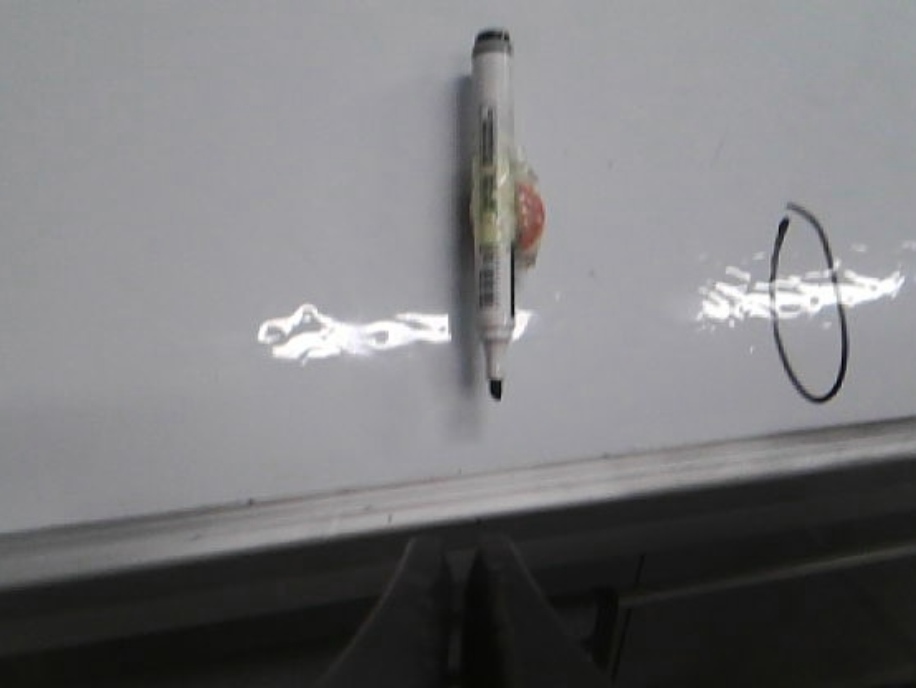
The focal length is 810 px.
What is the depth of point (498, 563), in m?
0.103
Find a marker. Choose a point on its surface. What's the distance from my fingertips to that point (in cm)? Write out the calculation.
Where the fingertips would meet: at (459, 595), depth: about 11.6 cm
Marker: at (491, 50), depth: about 29.5 cm
Forward = object depth - fingertip depth = 29.5 - 11.6 = 17.9 cm
Right of the fingertips: about 1.1 cm
Down from the fingertips: about -14.6 cm
Straight-line distance = sqrt(forward^2 + right^2 + down^2) = sqrt(17.9^2 + 1.1^2 + (-14.6)^2) = 23.1 cm
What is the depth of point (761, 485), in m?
0.343
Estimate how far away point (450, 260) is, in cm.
31.0
